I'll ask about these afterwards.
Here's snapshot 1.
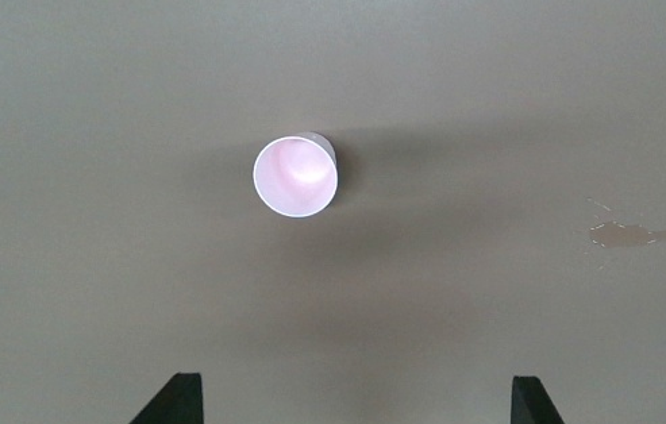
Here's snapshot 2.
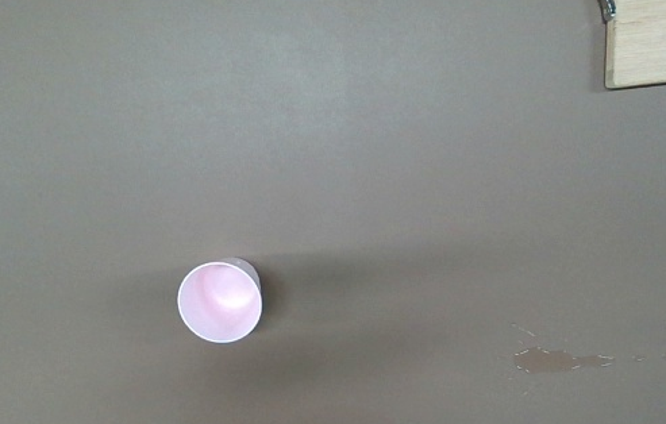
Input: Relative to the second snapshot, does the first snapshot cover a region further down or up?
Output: down
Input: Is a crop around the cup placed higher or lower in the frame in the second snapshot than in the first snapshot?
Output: lower
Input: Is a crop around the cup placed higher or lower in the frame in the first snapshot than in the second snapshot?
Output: higher
